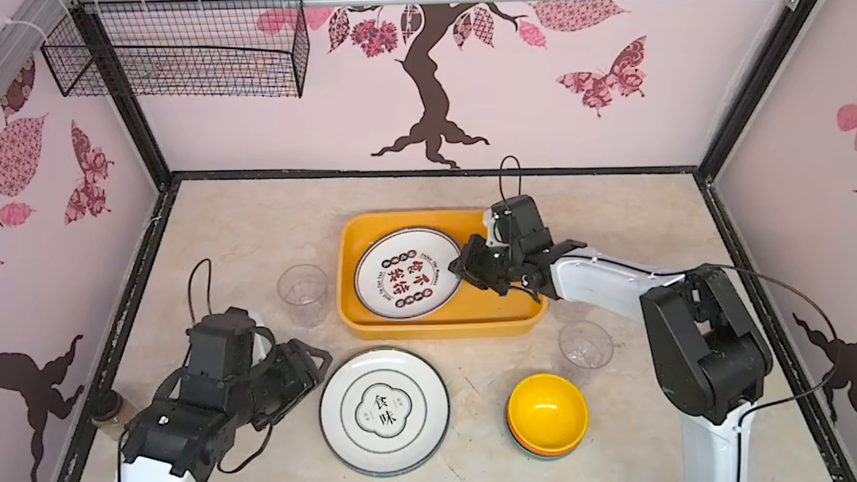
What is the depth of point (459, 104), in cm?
117.0
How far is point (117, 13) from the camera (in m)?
0.93
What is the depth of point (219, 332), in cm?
58.7
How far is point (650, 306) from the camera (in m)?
0.56
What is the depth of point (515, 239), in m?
0.81
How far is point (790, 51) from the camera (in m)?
1.01
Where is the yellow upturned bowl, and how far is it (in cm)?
(547, 416), 87.3 cm
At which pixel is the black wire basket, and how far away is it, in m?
(98, 50), 0.988 m
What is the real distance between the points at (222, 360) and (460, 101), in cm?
75.8
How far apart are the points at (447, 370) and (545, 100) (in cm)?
57.3
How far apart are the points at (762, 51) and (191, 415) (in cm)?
110.0
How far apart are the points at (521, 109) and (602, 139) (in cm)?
18.9
